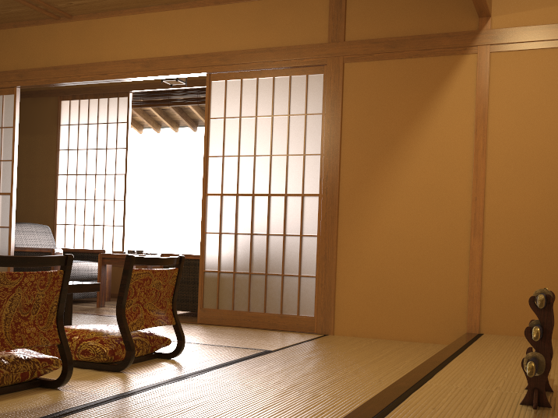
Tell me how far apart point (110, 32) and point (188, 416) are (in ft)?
13.7

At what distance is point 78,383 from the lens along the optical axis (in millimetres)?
2874

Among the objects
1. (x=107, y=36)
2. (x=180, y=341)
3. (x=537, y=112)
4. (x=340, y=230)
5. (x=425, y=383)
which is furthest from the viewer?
(x=107, y=36)

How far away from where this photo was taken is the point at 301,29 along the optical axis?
5.12 meters

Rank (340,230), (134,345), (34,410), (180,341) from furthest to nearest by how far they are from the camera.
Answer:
(340,230) → (180,341) → (134,345) → (34,410)

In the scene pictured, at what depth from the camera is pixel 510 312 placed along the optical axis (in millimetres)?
4408

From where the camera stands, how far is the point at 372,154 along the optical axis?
191 inches

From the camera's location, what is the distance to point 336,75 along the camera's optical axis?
196 inches

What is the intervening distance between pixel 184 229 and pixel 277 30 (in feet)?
31.3

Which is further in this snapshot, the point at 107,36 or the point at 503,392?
the point at 107,36

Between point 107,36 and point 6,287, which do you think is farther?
point 107,36

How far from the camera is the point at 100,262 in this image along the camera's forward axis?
636 centimetres

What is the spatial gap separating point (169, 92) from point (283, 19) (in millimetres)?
2704

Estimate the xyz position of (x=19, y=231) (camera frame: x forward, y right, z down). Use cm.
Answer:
(683, -256, 23)

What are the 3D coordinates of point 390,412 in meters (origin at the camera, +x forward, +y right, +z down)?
(2.13, 0.35, 0.64)

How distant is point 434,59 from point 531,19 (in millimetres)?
646

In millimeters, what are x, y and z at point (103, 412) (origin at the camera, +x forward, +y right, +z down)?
(2391, -616, 713)

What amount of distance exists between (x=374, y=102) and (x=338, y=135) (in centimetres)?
34

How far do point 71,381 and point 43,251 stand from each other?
3.70 metres

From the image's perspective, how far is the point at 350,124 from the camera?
493cm

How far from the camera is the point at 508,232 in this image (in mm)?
4451

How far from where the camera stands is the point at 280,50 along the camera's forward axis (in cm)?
516

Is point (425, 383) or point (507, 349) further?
point (507, 349)
